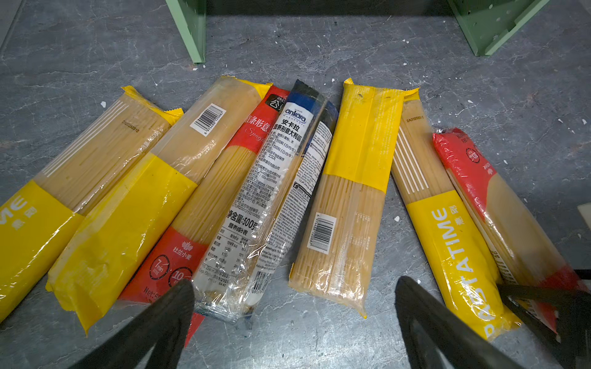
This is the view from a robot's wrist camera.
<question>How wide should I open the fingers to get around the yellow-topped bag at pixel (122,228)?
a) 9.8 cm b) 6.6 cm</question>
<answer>b) 6.6 cm</answer>
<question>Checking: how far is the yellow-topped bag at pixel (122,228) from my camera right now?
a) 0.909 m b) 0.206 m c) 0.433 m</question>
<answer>b) 0.206 m</answer>
